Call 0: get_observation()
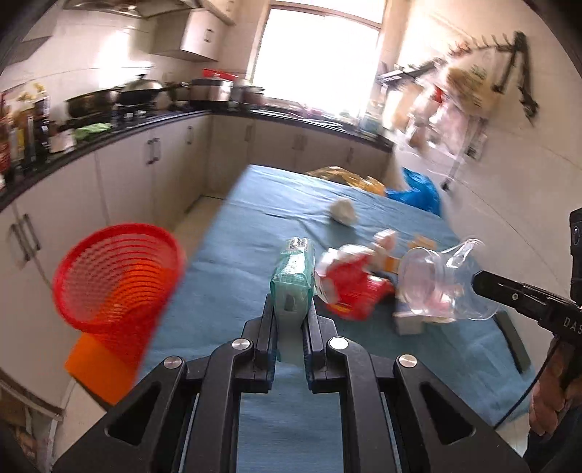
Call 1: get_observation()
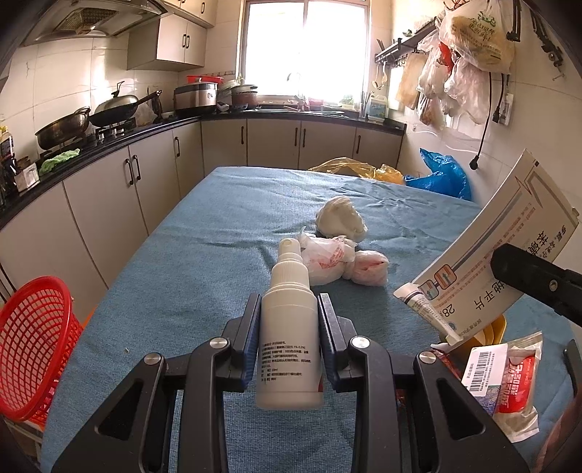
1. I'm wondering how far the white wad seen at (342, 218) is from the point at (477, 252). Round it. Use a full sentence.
In the real scene, the point at (477, 252) and the white wad seen at (342, 218) are separated by 16 cm, point to point.
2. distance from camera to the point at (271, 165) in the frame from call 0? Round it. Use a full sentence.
The picture puts the point at (271, 165) in the frame from call 0 at a depth of 169 cm.
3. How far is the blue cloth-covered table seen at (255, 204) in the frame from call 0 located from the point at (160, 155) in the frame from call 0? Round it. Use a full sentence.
Going straight from the blue cloth-covered table seen at (255, 204) in the frame from call 0 to the point at (160, 155) in the frame from call 0 covers 93 cm.
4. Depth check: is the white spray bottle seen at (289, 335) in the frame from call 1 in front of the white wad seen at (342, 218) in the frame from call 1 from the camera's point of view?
Yes
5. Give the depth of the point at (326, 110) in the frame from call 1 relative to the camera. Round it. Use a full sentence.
The point at (326, 110) in the frame from call 1 lies at roughly 164 cm from the camera.
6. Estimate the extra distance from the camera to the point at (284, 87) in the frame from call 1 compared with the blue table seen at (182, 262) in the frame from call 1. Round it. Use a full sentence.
Seen from the camera, the point at (284, 87) in the frame from call 1 lies further off than the blue table seen at (182, 262) in the frame from call 1 by about 146 cm.
